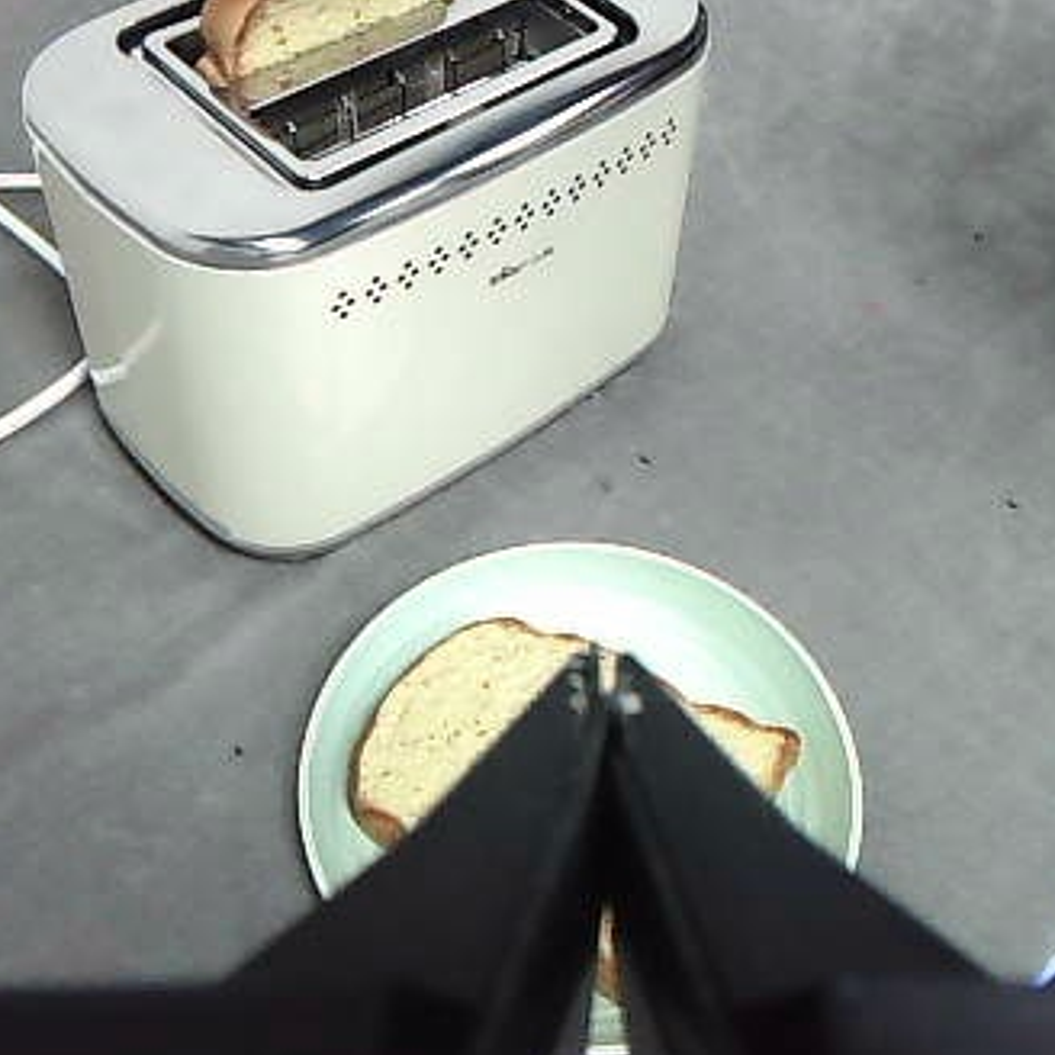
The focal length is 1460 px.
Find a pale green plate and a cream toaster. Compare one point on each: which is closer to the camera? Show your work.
Pale green plate: pixel (757, 664), depth ≈ 57.4 cm
Cream toaster: pixel (371, 249), depth ≈ 48.7 cm
Comparison: 48.7 < 57.4
Closer to the camera: cream toaster
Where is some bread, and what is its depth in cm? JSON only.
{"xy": [455, 712], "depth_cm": 53.2}
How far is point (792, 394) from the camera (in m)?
0.68
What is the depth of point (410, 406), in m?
0.56
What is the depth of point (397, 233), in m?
0.49
